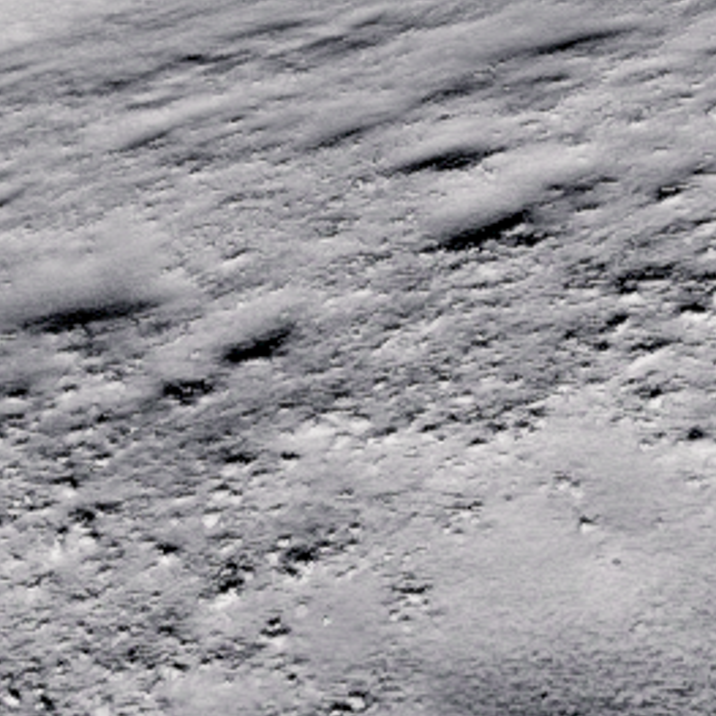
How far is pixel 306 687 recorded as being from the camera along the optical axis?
8.27ft

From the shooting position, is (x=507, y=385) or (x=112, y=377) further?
(x=112, y=377)

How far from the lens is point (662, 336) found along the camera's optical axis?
348cm

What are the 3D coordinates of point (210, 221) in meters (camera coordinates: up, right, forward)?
(0.89, -0.99, 5.67)

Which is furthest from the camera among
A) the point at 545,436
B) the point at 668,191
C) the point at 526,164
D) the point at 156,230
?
the point at 156,230

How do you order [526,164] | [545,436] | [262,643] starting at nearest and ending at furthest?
[262,643]
[545,436]
[526,164]

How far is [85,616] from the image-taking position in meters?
2.94

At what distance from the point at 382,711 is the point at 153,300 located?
3093 mm

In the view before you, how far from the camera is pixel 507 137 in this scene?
5.57 meters

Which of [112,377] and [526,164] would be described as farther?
[526,164]

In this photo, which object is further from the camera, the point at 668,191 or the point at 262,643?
the point at 668,191

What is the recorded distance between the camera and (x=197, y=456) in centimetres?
359

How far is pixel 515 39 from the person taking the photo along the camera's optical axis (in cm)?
721

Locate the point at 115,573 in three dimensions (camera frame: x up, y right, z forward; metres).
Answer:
(-0.79, -0.90, 3.09)

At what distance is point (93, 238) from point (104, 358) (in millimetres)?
1773

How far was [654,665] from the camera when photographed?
235 cm

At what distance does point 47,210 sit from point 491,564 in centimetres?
524

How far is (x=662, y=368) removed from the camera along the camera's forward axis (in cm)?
331

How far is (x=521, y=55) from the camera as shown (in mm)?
6818

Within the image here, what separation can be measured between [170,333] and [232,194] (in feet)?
5.71

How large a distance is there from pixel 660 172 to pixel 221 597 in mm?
3169

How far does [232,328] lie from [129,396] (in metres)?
0.65

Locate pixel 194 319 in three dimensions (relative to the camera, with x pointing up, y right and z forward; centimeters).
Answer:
(20, -89, 460)
